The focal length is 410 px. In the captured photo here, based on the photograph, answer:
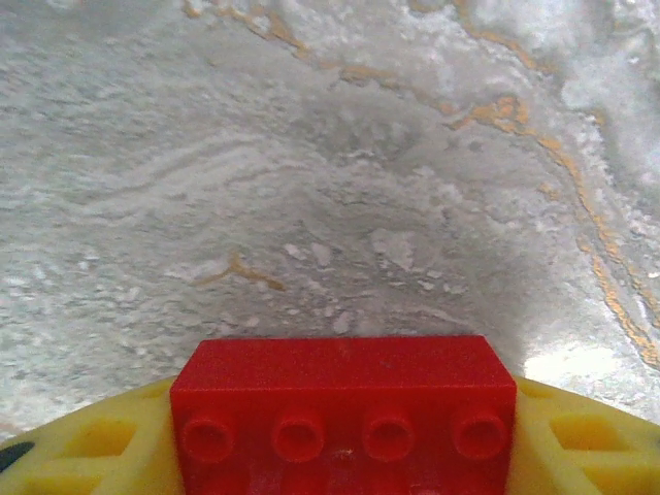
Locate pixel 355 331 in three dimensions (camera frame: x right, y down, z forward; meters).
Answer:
(0.005, 0.019, 0.093)

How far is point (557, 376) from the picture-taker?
0.308ft

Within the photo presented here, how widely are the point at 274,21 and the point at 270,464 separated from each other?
84 millimetres

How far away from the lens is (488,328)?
9.1cm

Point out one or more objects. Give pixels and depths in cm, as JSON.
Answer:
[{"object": "red four-stud brick", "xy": [342, 398], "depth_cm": 7.2}]

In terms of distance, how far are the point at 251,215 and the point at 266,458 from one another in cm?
4.8

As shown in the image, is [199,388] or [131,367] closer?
[199,388]

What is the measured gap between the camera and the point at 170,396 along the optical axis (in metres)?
0.076

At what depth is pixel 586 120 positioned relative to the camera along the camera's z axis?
7.9 centimetres

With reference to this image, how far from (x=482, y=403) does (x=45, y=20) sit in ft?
0.361

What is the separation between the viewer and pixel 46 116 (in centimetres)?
8.3

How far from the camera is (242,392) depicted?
73 mm

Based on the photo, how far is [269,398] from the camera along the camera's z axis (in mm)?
73

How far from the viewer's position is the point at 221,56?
0.258ft

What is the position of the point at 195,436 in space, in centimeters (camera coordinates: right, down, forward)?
(-2.6, 3.5, 7.4)

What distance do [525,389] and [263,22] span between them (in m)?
0.088
